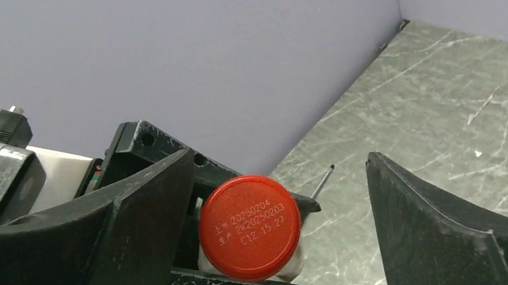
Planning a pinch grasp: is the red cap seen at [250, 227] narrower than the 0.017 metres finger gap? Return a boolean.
false

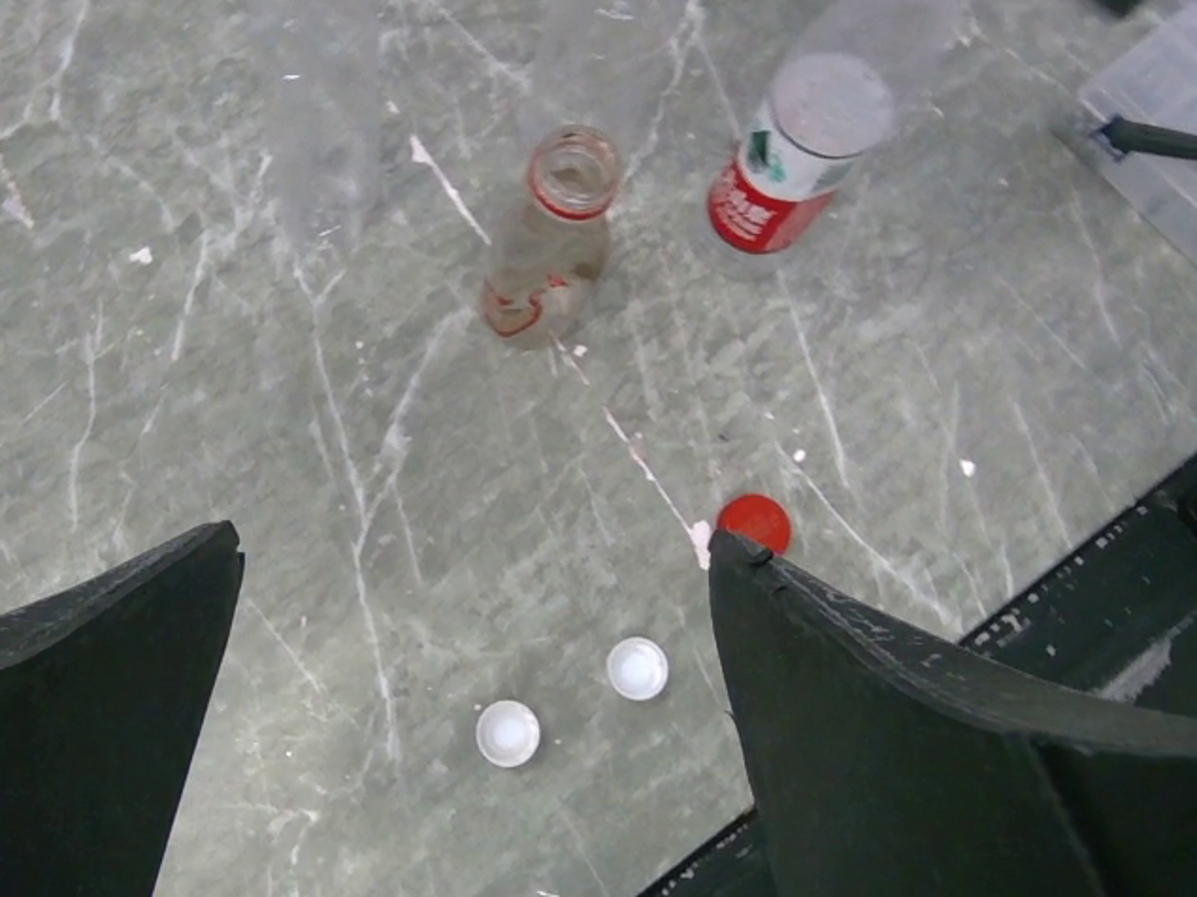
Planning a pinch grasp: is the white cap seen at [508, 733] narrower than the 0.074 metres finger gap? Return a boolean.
true

